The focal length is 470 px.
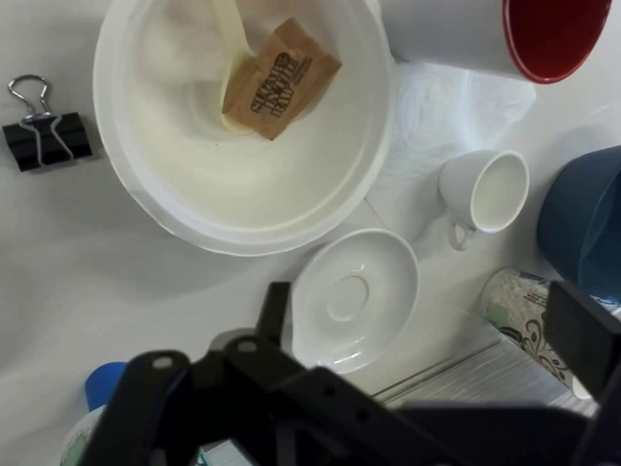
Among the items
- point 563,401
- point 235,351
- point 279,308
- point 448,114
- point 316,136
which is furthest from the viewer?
point 563,401

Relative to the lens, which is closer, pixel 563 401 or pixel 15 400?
pixel 15 400

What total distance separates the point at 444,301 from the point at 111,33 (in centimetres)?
35.1

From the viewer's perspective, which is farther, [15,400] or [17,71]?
[15,400]

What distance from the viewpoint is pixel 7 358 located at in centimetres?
26.2

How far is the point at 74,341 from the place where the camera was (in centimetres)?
27.7

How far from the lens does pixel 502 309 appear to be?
1.434 ft

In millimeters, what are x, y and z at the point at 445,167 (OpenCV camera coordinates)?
(108, -52, 374)

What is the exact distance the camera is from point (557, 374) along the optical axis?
15.26 inches

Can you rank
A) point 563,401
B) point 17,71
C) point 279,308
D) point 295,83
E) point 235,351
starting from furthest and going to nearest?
point 563,401 > point 295,83 > point 17,71 > point 279,308 > point 235,351

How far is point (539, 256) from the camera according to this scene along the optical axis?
0.490m

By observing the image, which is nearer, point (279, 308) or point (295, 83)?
point (279, 308)

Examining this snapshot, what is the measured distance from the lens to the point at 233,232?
0.823 ft

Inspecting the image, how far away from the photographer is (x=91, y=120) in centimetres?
24.2

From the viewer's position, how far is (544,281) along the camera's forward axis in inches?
16.95

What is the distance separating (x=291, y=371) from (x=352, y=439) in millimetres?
25

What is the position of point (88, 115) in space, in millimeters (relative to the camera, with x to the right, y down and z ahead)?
(-109, -58, 241)

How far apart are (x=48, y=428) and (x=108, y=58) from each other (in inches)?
8.63

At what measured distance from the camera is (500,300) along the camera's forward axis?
44.2 centimetres

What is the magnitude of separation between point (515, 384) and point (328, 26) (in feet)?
1.268

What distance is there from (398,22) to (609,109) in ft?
1.014

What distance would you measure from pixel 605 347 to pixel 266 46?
0.625 feet

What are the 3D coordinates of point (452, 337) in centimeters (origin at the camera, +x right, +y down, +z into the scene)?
(14.1, 10.4, 46.4)
